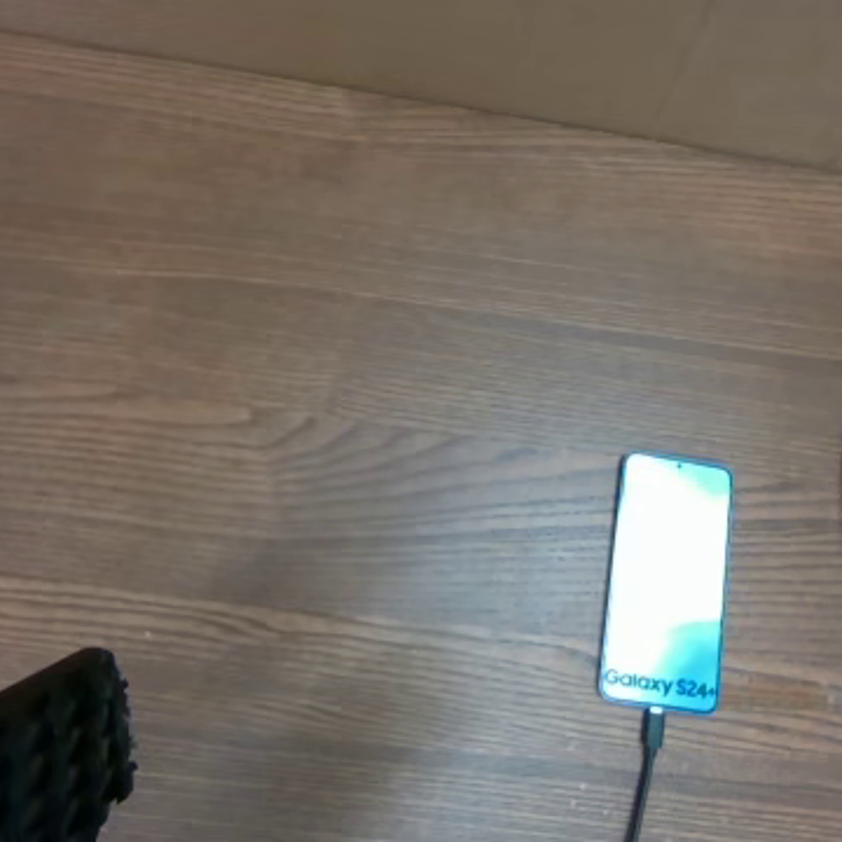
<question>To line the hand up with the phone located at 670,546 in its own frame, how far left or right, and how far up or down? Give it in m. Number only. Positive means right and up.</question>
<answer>[0.114, -0.216]</answer>
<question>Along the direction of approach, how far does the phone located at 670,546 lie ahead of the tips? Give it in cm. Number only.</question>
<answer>33.7</answer>
